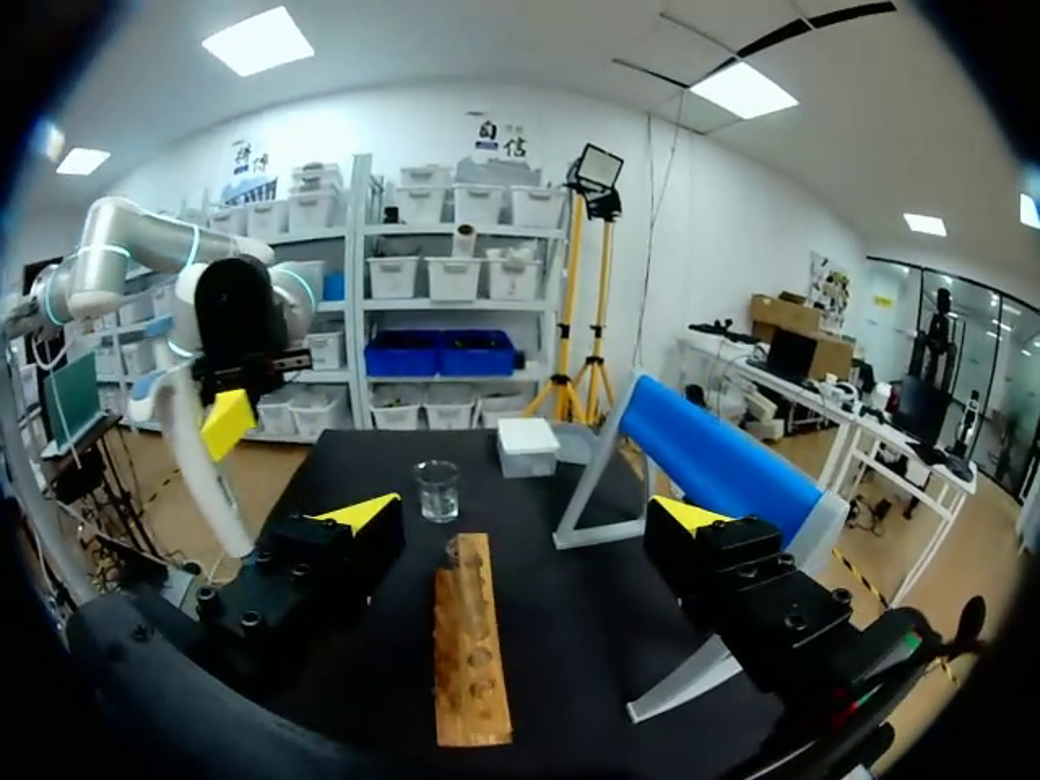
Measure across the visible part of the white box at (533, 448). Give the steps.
Real span ≈ 11.4 cm
Edge pixels: (498, 448), (559, 448)
Apparent span = 559 − 498 = 61 px
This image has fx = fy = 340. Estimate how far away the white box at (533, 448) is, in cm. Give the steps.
Distance from the camera = focal length × real span ÷ apparent span = 340 × 11.4 ÷ 61 = 63.5 cm
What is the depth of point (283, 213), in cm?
148.6
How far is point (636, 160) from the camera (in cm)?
219.3
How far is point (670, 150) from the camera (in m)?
2.21
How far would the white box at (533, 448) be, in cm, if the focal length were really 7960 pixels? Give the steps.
Distance from the camera = focal length × real span ÷ apparent span = 7960 × 11.4 ÷ 61 = 1487.6 cm
